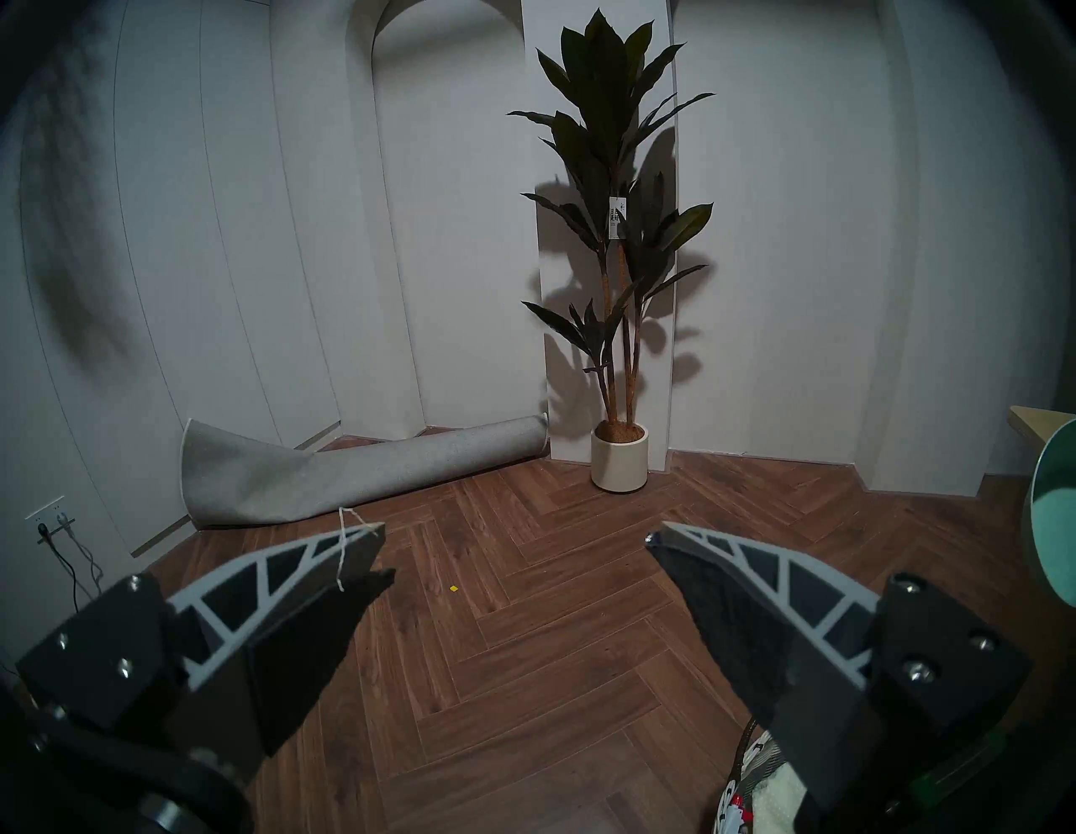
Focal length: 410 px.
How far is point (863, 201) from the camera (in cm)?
121.2
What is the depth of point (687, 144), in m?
1.365
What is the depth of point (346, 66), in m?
1.446
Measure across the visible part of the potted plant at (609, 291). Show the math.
Real size ≈ 145.4 cm
Edge pixels: (609, 490), (611, 27)
Apparent size = √((611 - 609)² + (490 - 27)²) = 463 px
